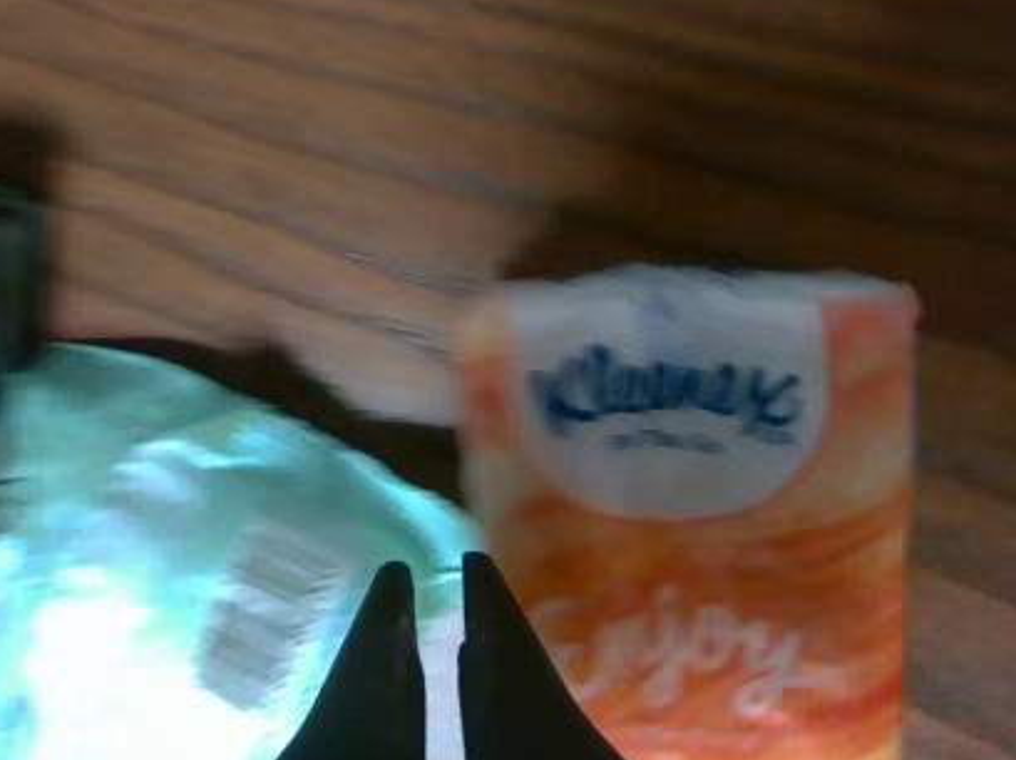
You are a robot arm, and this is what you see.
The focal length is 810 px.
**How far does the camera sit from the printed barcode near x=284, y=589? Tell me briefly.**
Roughly 11.0 cm.

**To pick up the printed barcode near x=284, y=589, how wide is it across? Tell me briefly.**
1.3 cm wide.

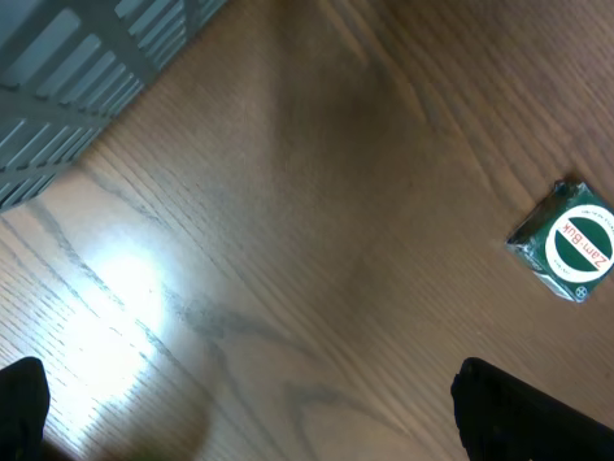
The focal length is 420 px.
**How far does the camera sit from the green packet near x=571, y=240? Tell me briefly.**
Roughly 30.1 cm.

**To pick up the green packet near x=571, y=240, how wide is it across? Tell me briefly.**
6.7 cm wide.

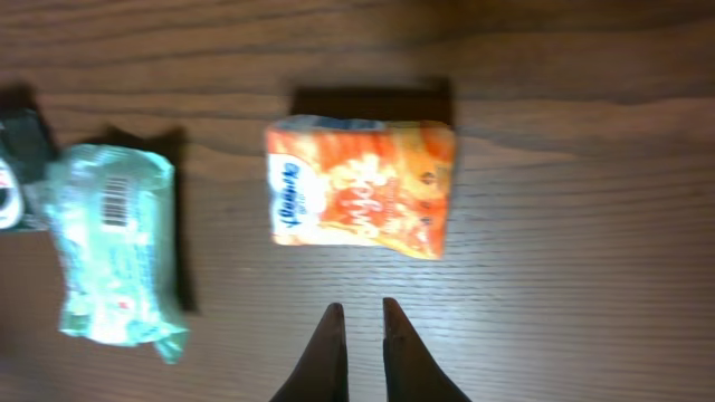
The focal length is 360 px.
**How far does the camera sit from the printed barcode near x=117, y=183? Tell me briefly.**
Roughly 17.4 cm.

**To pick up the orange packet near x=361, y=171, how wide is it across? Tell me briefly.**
4.8 cm wide.

